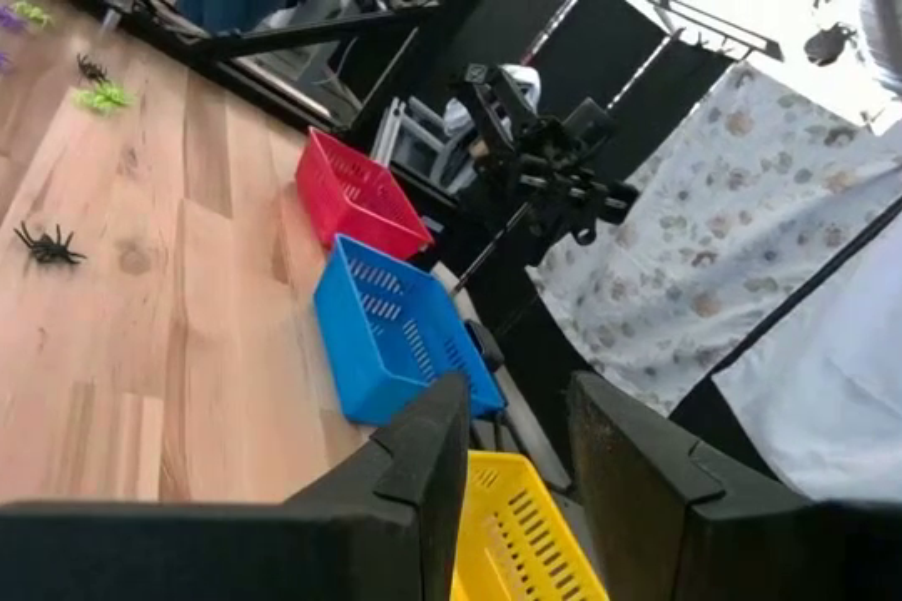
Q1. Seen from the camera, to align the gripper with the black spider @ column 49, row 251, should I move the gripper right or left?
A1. Left

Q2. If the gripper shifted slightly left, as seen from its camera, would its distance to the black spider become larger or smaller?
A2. Smaller

